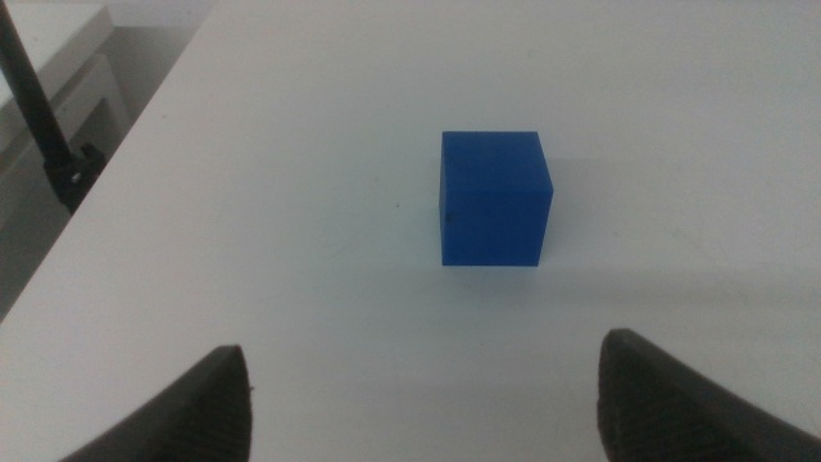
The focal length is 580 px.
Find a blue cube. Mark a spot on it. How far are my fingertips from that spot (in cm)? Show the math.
Where the fingertips would meet: pixel (435, 373), depth ≈ 11.9 cm
Blue cube: pixel (494, 199), depth ≈ 25.9 cm
Forward = object depth - fingertip depth = 25.9 - 11.9 = 14.0 cm
Right of the fingertips ≈ 3.1 cm
Down from the fingertips ≈ -4.4 cm
Distance = √(forward² + right² + down²) = √(14.0² + 3.1² + (-4.4)²) = 15.0 cm
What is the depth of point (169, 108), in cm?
40.9
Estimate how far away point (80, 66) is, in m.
0.512
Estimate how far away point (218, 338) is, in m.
0.259
